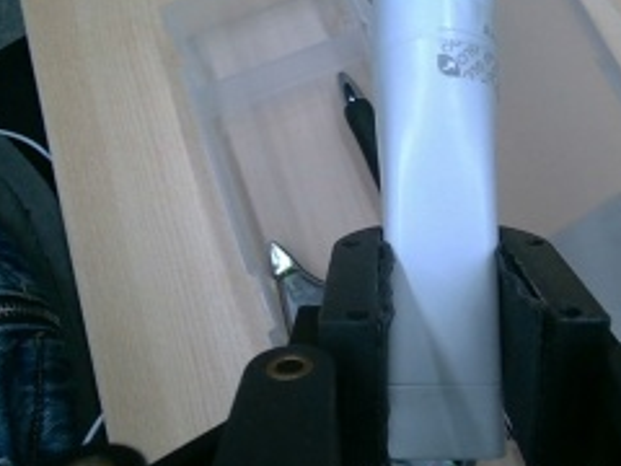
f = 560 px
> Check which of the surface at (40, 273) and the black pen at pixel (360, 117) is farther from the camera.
The more distant is the surface at (40, 273).
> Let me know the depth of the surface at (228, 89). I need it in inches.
The camera is 9.3 in from the surface at (228, 89).
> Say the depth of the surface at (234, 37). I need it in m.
Around 0.243 m.
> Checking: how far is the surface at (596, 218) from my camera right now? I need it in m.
Depth: 0.195 m.
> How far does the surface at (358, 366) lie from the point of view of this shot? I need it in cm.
The depth is 7.7 cm.
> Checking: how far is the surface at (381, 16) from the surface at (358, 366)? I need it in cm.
The distance is about 6.8 cm.
